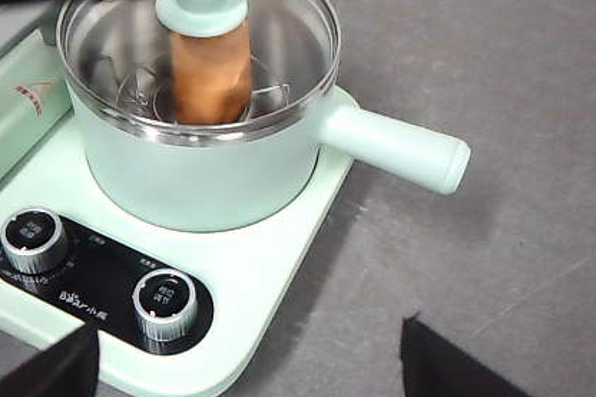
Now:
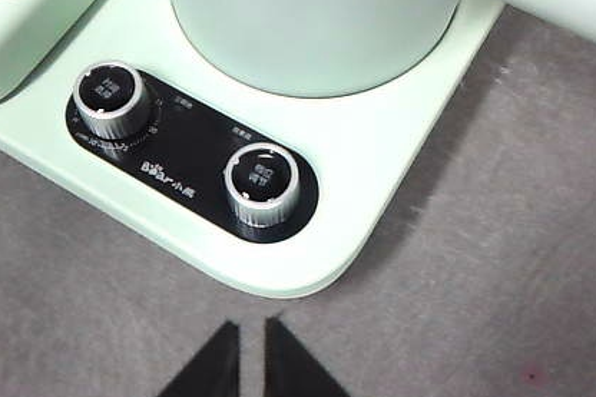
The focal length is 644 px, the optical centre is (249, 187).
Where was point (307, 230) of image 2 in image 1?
[205, 340]
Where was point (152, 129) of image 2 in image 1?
[69, 263]
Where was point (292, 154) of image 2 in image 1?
[190, 277]
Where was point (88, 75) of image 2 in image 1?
[13, 219]
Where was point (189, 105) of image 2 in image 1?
[102, 242]
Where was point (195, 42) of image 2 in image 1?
[107, 190]
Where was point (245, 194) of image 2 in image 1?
[152, 312]
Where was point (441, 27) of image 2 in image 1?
[306, 174]
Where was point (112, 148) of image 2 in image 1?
[33, 281]
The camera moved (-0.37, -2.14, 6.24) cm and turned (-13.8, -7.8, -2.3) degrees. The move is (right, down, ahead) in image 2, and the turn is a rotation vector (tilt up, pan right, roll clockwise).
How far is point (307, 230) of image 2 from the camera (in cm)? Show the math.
In image 1: (205, 340)
Lens distortion: small
Without the rotation = (205, 340) rotated by (13.8, 7.8, 2.3) degrees = (290, 182)
Disparity in y = 182 - 230 = -48 px
Pixels from centre = 182 - 187 = -5 px
Depth = (focal length × move down - pixels from centre × move ahead) / disparity = (644 × (-2.14) - (-5) × 6.24) / (-48) = (-1378.16 - (-31.2)) / (-48) = -1346.96 / (-48) = 28.1 cm
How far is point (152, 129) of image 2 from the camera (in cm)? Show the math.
In image 1: (69, 263)
Lens distortion: small
Without the rotation = (69, 263) rotated by (13.8, 7.8, 2.3) degrees = (161, 102)
Disparity in y = 102 - 129 = -27 px
Pixels from centre = 102 - 187 = -85 px
Depth = (focal length × move down - pixels from centre × move ahead) / disparity = (644 × (-2.14) - (-85) × 6.24) / (-27) = (-1378.16 - (-530.4)) / (-27) = -847.76 / (-27) = 31.4 cm
